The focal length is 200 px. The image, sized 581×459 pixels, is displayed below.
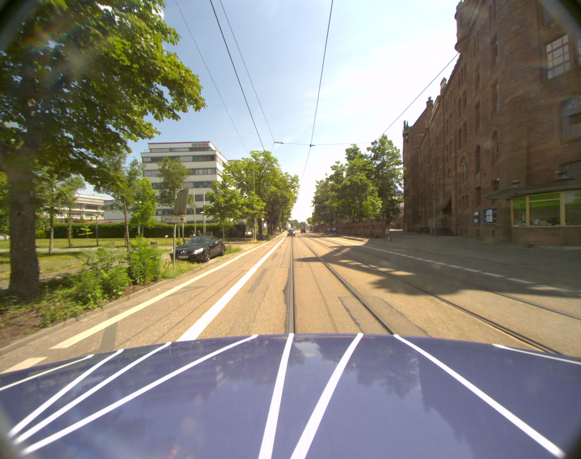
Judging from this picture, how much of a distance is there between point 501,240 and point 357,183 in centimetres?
2490

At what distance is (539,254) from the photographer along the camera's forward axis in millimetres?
9826

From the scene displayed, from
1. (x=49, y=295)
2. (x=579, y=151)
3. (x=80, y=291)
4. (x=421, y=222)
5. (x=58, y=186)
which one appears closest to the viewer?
(x=80, y=291)

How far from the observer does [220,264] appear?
11.0m

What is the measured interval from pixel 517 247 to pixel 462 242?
20.5 ft

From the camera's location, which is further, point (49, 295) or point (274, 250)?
point (274, 250)

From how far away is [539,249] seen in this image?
408 inches

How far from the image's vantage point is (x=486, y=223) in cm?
1710

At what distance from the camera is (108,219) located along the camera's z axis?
50.3 metres

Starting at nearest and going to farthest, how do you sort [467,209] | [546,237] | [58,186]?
[58,186] < [546,237] < [467,209]

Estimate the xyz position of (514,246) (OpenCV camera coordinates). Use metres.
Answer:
(12.76, 0.83, 11.71)

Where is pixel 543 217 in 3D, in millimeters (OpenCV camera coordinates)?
(15015, -856, 12184)

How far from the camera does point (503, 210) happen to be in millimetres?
14042

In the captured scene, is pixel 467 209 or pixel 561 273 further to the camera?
pixel 467 209

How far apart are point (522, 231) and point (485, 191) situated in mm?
8108

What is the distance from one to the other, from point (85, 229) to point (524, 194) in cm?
5557

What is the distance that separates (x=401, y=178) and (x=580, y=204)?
3643 centimetres

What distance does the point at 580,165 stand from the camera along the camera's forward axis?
37.4 feet

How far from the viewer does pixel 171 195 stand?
21.8 meters

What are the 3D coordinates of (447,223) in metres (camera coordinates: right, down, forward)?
(21.80, -1.22, 28.58)

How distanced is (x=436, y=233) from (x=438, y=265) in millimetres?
21684

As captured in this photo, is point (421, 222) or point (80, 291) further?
point (421, 222)

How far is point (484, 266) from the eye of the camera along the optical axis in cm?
823
